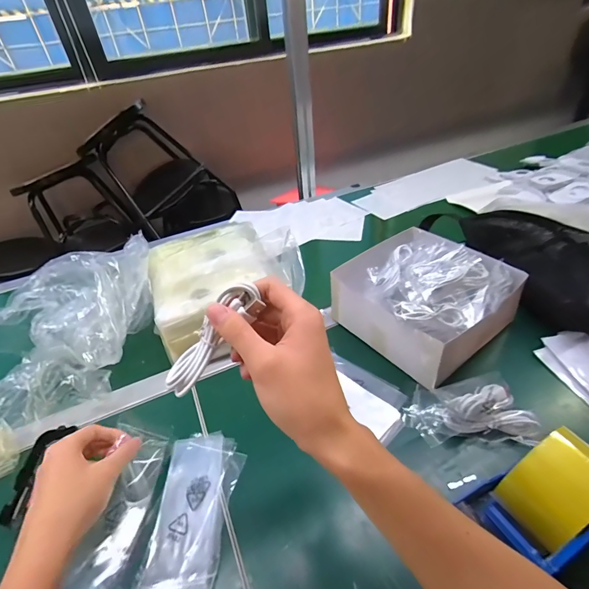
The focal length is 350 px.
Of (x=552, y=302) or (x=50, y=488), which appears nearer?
(x=50, y=488)

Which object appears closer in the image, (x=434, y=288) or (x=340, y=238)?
(x=434, y=288)

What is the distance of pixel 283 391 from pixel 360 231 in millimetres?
638

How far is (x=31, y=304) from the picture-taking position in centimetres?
49.5

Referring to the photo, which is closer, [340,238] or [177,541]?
[177,541]

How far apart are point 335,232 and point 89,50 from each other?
1217 millimetres

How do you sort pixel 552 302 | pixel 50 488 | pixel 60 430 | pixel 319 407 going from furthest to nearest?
pixel 552 302, pixel 60 430, pixel 50 488, pixel 319 407

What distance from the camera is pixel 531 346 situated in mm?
496

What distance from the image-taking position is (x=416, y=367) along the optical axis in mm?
460

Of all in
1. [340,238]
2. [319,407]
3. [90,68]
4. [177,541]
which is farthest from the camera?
[90,68]

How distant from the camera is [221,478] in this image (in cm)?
40.1

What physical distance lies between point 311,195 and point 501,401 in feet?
2.365

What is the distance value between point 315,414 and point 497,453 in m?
0.296

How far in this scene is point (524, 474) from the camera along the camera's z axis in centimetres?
30.8

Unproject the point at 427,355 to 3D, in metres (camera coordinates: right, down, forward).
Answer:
(0.167, 0.077, 0.433)

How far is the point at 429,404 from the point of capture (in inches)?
17.25

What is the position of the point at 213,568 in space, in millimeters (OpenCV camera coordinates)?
(-79, 267, 337)

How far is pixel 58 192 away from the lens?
137.4cm

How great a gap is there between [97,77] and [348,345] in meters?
1.443

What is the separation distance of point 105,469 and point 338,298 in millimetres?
363

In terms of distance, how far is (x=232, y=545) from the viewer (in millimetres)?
350

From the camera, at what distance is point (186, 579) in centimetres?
33.2

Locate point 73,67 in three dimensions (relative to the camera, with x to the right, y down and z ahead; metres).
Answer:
(-0.829, -0.852, 1.297)
